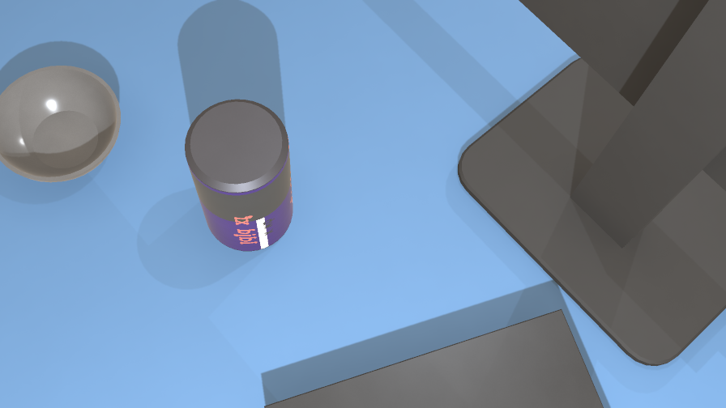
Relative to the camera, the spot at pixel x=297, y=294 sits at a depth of sixty-five centimetres.
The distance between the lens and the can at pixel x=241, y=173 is fifty-five centimetres.
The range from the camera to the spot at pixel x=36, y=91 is sixty-eight centimetres.
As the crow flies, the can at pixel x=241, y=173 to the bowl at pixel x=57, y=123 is twenty-two centimetres.
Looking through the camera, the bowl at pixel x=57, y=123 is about sixty-nine centimetres away.
